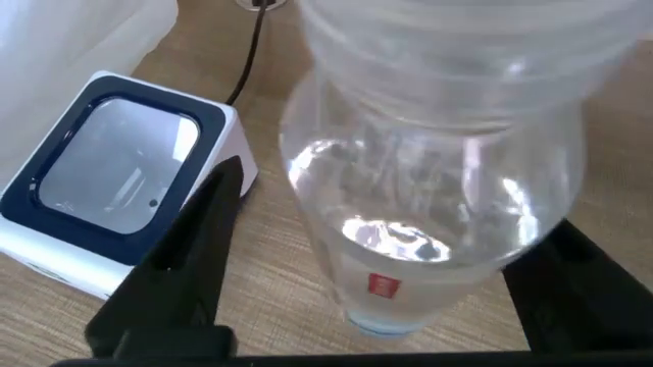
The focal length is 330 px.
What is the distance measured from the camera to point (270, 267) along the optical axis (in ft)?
0.682

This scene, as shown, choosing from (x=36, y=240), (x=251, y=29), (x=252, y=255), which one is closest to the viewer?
(x=36, y=240)

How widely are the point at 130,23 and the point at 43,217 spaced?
178mm

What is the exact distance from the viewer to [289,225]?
223 mm

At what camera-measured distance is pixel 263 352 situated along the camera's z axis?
0.615 feet

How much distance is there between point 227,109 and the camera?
0.202 metres

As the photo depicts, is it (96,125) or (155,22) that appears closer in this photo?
(96,125)

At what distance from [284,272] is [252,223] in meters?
0.041

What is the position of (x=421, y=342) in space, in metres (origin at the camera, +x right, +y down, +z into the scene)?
(0.054, 0.092, 0.191)

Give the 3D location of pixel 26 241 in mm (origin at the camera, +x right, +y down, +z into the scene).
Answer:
(-139, 27, 151)

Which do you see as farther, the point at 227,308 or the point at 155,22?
the point at 155,22

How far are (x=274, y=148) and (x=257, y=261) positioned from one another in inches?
3.43

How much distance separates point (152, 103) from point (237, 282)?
0.396 feet

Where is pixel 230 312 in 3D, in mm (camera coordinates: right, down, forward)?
(-58, 78, 197)

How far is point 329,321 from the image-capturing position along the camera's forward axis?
0.193 m

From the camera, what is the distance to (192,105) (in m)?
0.201

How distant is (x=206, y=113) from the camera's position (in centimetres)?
19.9

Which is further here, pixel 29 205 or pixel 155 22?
pixel 155 22

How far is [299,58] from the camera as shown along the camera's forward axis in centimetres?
29.4

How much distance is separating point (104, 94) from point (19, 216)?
3.30 inches

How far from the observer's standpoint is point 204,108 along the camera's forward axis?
7.89 inches

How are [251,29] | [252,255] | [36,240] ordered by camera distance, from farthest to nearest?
1. [251,29]
2. [252,255]
3. [36,240]
